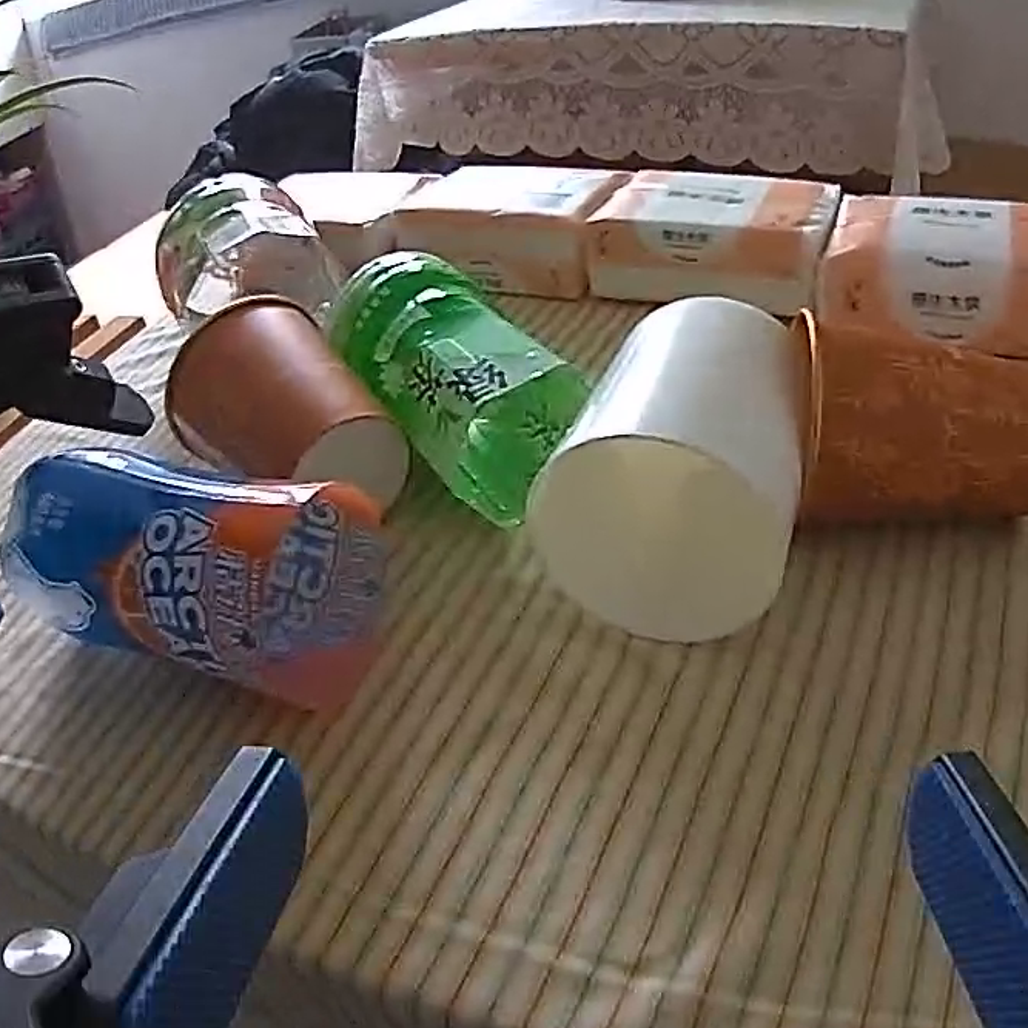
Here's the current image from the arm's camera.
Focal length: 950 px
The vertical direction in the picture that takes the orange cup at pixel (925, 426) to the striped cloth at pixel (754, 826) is down.
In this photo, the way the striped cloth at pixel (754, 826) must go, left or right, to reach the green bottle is left.
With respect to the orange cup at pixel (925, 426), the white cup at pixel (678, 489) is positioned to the left in the frame.
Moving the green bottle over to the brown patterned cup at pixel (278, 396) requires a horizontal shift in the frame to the left.
